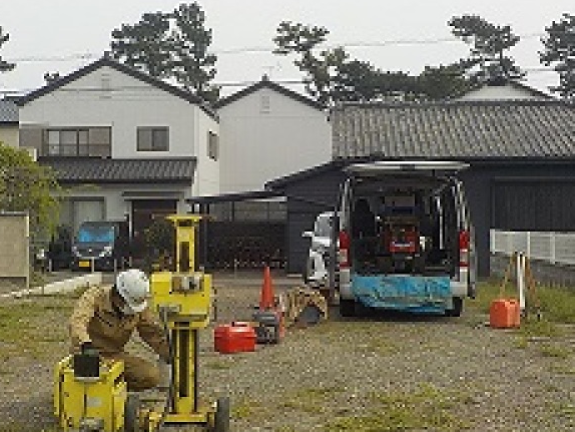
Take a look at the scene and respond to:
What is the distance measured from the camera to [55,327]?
40.7 ft

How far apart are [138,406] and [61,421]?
1.67 feet

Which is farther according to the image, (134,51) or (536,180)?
(134,51)

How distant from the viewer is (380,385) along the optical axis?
8007 mm

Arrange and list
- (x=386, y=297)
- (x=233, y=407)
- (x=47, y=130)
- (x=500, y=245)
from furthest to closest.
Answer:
(x=47, y=130) → (x=500, y=245) → (x=386, y=297) → (x=233, y=407)

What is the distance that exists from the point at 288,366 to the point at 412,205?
524cm

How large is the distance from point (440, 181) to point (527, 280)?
2565mm

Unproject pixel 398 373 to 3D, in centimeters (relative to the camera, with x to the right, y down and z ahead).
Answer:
(100, 143, 861)

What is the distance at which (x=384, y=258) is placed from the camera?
43.7 feet

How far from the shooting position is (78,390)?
19.1 ft

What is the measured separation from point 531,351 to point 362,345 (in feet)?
5.93

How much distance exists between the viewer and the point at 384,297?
41.7ft

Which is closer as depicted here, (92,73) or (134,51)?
(92,73)

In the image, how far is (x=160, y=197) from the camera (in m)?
31.5

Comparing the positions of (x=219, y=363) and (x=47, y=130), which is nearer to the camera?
(x=219, y=363)

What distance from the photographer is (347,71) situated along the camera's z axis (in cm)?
4936

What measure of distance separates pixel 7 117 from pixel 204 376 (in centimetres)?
2944

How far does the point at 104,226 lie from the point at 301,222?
622cm

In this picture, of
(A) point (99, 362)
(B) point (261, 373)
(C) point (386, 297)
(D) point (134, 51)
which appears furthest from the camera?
(D) point (134, 51)

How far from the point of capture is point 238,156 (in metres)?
37.4

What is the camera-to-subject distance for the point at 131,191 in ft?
103

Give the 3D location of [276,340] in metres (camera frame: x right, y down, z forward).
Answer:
(-0.12, 1.41, 10.70)

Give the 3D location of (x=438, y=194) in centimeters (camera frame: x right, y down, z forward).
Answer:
(215, -30, 1355)
